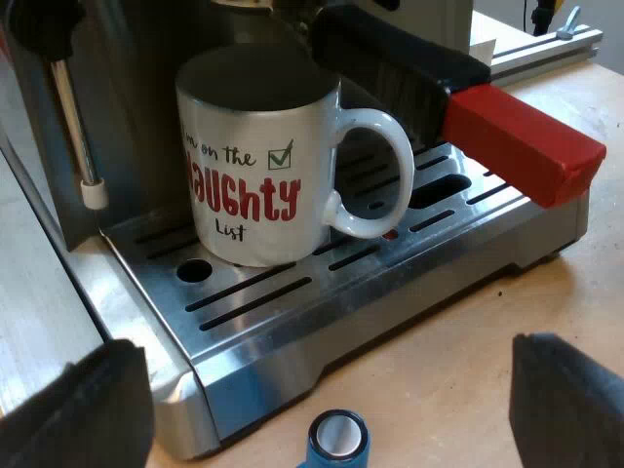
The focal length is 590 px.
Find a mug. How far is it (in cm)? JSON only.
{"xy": [263, 119], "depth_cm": 26.5}
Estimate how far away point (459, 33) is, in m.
0.419
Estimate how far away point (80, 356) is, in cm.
27.9
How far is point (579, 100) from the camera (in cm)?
60.9
